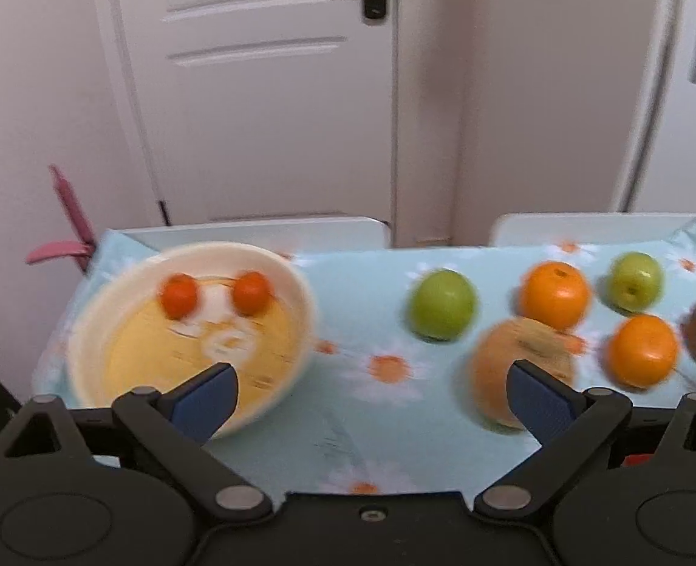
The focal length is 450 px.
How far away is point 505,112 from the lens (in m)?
0.839

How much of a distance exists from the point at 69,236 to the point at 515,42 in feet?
3.599

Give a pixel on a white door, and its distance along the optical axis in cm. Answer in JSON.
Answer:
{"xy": [256, 27], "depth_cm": 103.4}

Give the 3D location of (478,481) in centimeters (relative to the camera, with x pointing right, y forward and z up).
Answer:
(8.1, 25.9, -12.6)

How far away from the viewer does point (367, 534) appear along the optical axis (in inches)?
2.19

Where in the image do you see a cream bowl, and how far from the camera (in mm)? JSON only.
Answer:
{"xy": [92, 331], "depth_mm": 333}

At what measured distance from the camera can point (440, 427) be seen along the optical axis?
0.956 feet

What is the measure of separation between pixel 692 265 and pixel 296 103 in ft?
3.498

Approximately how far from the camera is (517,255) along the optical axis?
0.417m

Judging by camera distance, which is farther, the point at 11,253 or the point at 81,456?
the point at 11,253

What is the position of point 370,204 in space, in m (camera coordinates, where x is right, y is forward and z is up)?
(0.069, 1.415, 0.247)

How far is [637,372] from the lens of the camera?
0.913 feet

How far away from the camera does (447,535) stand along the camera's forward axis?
54 mm

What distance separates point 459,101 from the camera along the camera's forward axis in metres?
1.178

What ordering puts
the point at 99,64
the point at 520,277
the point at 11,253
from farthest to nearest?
1. the point at 99,64
2. the point at 11,253
3. the point at 520,277

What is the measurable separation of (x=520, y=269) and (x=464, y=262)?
5.4cm

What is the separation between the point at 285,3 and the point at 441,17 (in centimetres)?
40.9

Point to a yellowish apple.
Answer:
[499, 367]

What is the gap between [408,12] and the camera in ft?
3.298

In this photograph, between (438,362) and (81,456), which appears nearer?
(81,456)
